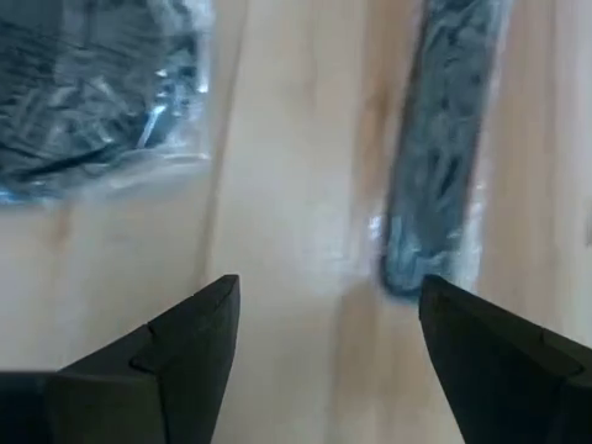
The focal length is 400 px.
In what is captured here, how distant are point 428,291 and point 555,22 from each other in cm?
13.2

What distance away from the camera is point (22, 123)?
11.3 cm

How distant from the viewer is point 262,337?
12.4 cm

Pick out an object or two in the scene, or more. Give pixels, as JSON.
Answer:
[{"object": "clear packet", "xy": [439, 147]}]

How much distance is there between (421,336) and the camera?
13.2 cm

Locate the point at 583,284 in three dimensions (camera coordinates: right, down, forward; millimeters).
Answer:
(103, 22, 143)

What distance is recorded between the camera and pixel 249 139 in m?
0.132

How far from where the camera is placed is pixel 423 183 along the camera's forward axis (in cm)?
13.9

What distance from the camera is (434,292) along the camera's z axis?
96 millimetres

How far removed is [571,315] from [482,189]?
0.178 feet

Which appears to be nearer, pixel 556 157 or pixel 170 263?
pixel 170 263

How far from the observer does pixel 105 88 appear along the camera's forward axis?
0.393ft

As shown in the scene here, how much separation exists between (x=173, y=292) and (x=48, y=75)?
0.074 m

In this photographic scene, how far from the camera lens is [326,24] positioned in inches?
5.61

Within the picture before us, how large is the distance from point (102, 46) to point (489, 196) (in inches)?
5.39

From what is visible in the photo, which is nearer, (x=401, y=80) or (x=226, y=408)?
(x=226, y=408)

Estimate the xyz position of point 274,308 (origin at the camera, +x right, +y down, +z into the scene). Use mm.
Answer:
(-7, 27, 126)

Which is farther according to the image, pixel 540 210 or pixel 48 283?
pixel 540 210
